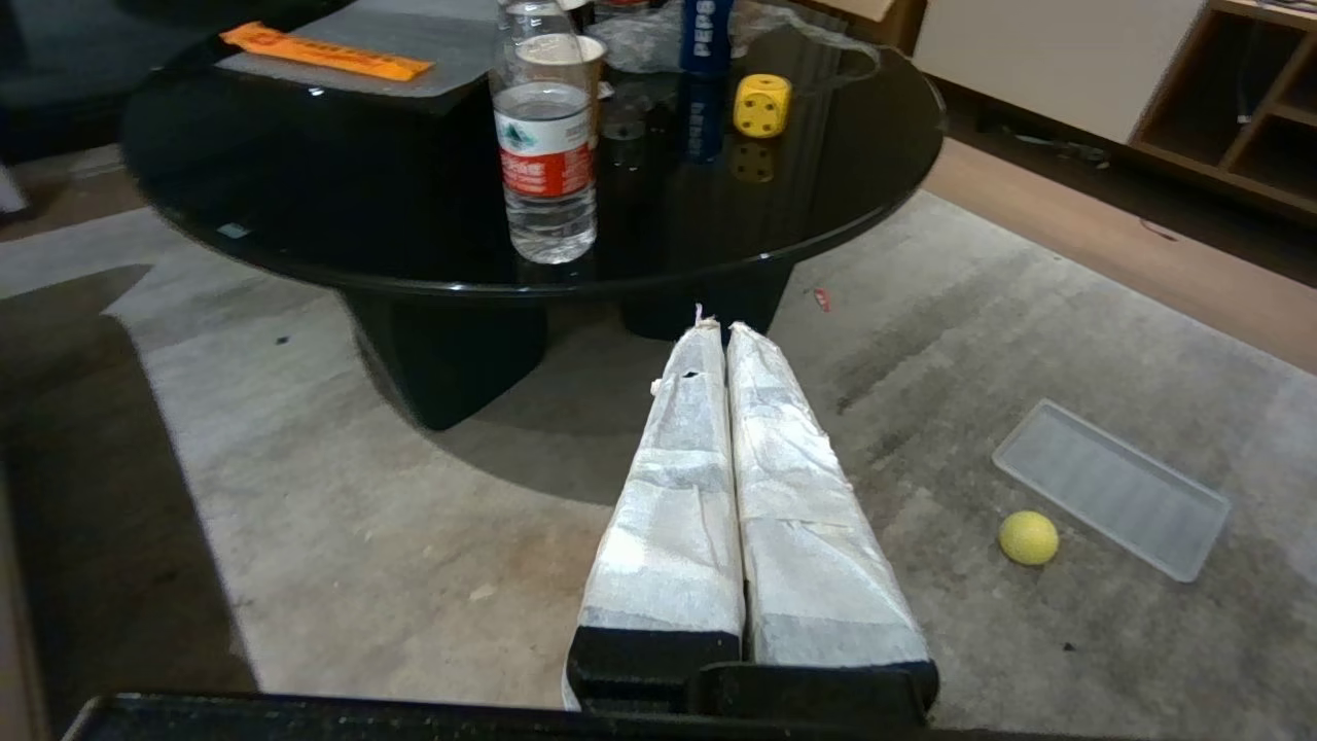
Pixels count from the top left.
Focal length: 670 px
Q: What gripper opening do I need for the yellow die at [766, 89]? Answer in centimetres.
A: 5.4
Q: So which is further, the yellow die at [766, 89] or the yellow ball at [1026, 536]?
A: yellow ball
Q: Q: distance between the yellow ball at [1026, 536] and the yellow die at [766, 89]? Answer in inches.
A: 23.9
